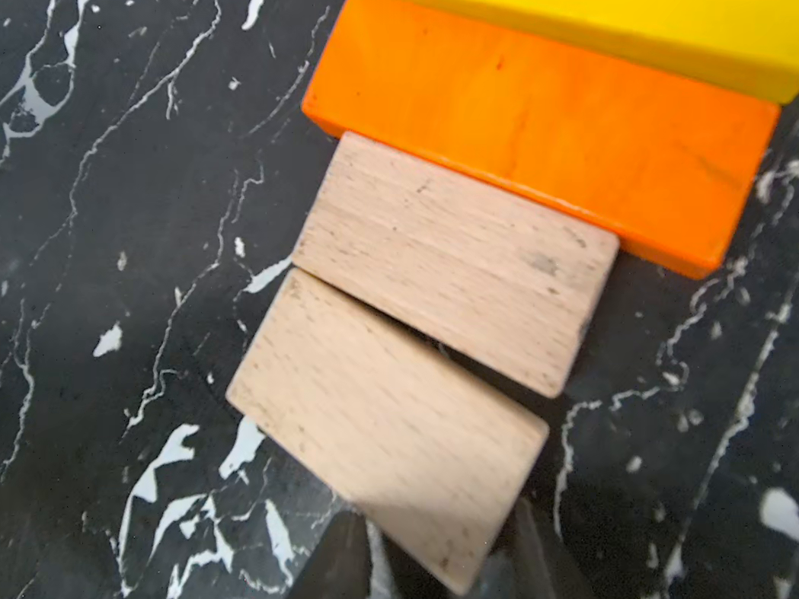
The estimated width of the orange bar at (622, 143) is 29 millimetres.
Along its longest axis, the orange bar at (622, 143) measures 87 millimetres.
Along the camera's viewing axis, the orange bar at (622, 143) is 92 millimetres out.
